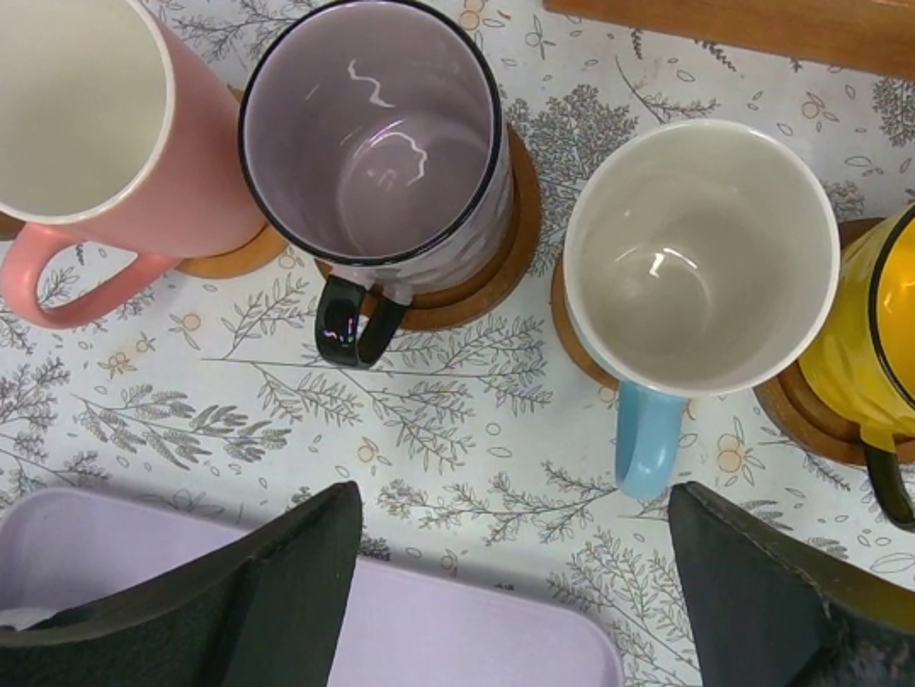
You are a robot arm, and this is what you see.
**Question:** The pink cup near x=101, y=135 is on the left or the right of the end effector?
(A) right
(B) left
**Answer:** (B)

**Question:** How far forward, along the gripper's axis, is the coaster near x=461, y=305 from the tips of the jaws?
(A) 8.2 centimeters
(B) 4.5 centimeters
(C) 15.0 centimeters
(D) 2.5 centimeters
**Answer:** (C)

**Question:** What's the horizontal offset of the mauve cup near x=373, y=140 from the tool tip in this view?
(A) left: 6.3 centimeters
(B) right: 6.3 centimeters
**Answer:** (A)

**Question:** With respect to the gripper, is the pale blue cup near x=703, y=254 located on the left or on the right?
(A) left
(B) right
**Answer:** (B)

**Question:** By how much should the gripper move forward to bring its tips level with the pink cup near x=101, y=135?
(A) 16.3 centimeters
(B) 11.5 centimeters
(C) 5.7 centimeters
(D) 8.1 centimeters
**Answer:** (A)

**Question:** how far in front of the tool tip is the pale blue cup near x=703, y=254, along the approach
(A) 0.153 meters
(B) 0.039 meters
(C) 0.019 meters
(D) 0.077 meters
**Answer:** (A)

